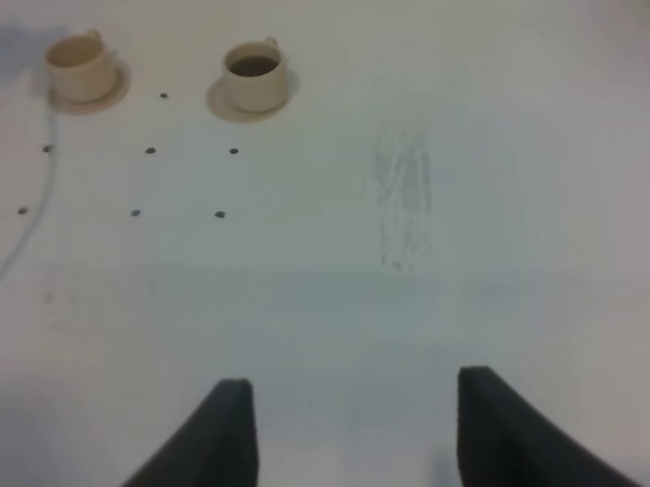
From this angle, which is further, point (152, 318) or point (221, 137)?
point (221, 137)

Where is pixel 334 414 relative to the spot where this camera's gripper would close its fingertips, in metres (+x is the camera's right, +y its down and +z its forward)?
(0.002, 0.067, 0.240)

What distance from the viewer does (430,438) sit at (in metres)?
0.349

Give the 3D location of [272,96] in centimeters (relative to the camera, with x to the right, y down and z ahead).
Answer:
(-4.4, -13.1, 53.4)

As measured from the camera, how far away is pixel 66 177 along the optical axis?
495 mm

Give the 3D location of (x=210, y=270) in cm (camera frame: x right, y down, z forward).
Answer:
(-7.9, 1.6, 43.0)

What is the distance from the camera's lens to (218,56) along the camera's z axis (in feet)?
1.942

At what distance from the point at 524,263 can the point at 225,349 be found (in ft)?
0.691

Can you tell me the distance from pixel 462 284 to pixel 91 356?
24.6 centimetres

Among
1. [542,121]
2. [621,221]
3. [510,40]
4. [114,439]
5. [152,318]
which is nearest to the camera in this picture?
[114,439]

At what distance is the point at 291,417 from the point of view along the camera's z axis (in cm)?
36.0

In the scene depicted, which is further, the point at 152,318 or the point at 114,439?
the point at 152,318

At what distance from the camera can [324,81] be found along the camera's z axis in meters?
0.561

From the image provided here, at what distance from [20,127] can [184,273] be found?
0.232 m

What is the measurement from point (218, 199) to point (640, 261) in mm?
305

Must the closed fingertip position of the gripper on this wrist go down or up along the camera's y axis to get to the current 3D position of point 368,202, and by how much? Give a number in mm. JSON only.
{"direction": "up", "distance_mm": 65}

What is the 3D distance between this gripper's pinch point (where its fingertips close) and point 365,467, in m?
0.239

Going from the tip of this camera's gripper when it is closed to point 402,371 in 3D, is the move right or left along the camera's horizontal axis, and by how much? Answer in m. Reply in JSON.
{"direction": "right", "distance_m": 0.044}

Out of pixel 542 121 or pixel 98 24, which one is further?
pixel 98 24

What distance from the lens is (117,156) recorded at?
20.00 inches

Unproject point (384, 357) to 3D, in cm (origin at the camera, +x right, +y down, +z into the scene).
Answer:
(3.8, 6.9, 38.2)

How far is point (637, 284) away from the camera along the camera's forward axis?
16.13 inches

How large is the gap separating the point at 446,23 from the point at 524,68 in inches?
3.90

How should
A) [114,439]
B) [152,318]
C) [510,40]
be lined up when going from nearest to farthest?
[114,439] < [152,318] < [510,40]

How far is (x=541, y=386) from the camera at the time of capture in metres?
0.366

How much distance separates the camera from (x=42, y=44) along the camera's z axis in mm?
616

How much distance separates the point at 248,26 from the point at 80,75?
17.8 centimetres
